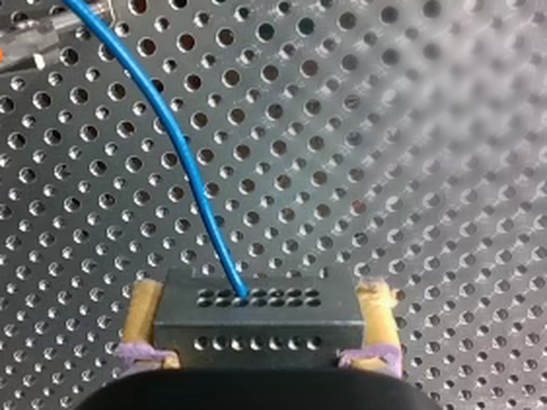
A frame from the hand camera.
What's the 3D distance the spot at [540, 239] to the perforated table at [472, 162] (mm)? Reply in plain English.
Straight line: 62 millimetres.
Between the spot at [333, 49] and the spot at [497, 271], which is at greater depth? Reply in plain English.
Looks like the spot at [497, 271].
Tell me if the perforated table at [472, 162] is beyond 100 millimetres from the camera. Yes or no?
Yes
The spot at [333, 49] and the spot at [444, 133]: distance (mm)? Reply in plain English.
They're about 74 millimetres apart.
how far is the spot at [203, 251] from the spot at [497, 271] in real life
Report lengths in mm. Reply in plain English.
About 171 millimetres, straight-line.
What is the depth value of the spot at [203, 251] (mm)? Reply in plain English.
It's 339 millimetres away.
